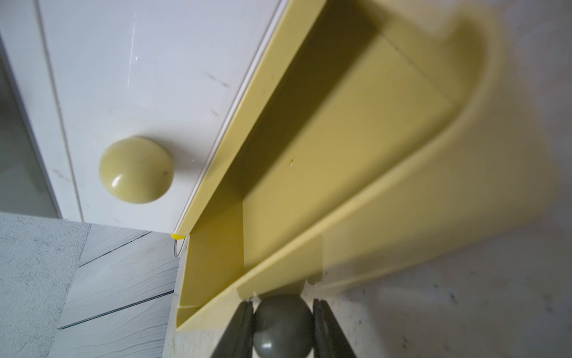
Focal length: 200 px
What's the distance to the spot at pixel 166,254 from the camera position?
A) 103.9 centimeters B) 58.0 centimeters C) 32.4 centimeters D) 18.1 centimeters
B)

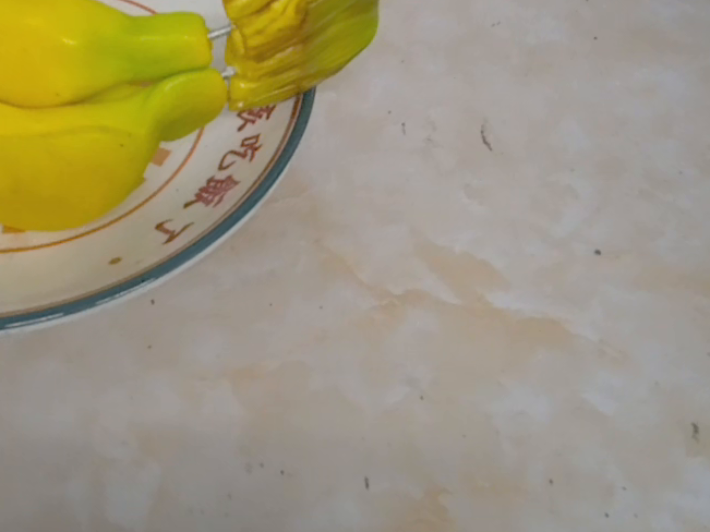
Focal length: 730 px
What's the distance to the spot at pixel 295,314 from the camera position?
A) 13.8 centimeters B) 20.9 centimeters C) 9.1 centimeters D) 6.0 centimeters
B)

